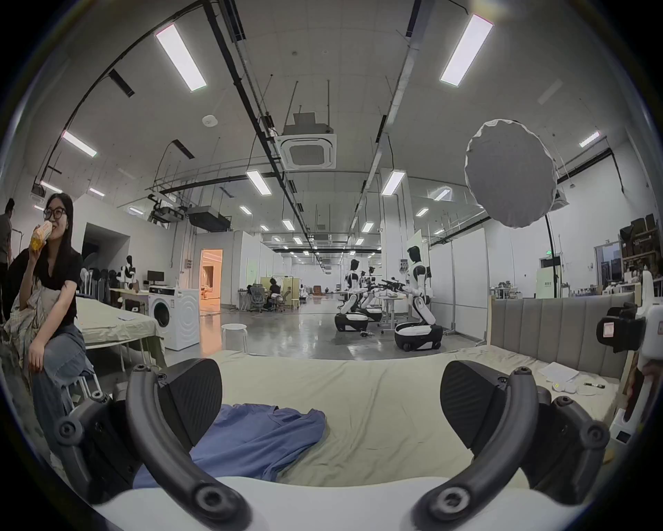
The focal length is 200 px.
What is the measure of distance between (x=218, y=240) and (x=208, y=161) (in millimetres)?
3225

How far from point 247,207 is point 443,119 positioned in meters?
8.765

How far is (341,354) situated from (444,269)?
276.0 centimetres

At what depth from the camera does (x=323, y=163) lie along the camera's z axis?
11.488 ft

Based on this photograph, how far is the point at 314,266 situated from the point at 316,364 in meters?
7.950

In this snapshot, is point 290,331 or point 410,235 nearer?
point 290,331

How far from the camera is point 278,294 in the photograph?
746.7 cm

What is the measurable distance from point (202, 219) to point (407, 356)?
24.524 ft

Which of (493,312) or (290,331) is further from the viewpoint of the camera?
(290,331)

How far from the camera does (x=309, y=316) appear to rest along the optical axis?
642.1cm

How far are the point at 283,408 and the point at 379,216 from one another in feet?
26.138

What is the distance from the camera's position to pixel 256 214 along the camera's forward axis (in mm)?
8990

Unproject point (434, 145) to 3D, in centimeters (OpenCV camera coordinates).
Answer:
(328.8, -384.8, 493.1)

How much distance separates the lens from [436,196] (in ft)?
25.061

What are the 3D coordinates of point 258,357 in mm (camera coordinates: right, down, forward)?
(-472, 590, 1128)

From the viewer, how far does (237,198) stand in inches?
330.21

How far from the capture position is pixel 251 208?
8.823 m

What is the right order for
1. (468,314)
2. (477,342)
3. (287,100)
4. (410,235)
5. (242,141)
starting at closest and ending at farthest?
(477,342), (468,314), (287,100), (242,141), (410,235)

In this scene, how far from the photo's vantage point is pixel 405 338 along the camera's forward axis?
2580 millimetres

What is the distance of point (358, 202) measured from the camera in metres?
8.496

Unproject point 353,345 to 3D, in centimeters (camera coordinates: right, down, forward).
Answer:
(35.8, 132.8, 311.5)

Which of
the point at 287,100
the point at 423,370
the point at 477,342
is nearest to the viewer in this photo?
the point at 423,370

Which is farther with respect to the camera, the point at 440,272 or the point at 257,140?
the point at 257,140
